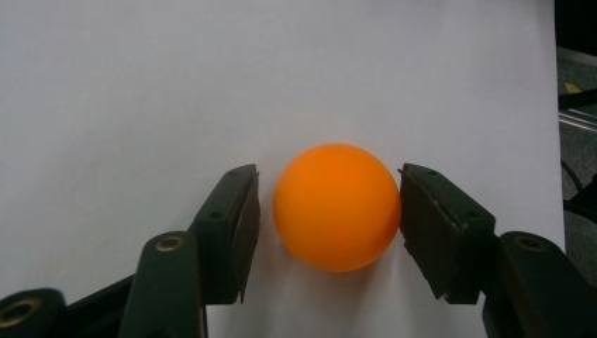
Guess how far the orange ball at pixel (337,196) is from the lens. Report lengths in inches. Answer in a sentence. The orange ball at pixel (337,196) has a depth from the camera of 3 in.
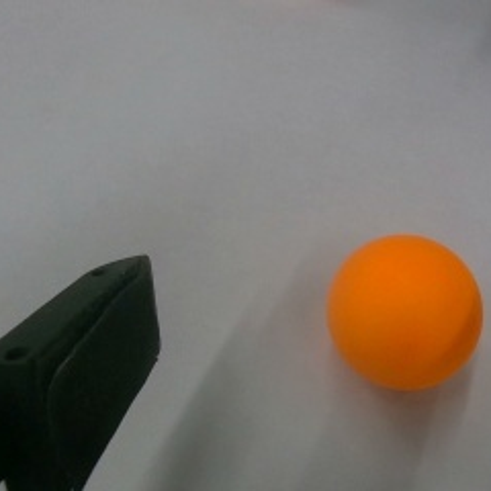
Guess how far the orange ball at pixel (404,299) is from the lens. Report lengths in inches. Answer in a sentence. The orange ball at pixel (404,299) has a depth from the camera of 4 in.
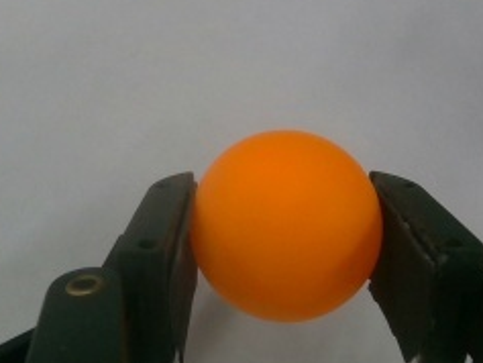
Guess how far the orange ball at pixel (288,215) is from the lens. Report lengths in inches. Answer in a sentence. The orange ball at pixel (288,215) has a depth from the camera of 3 in.
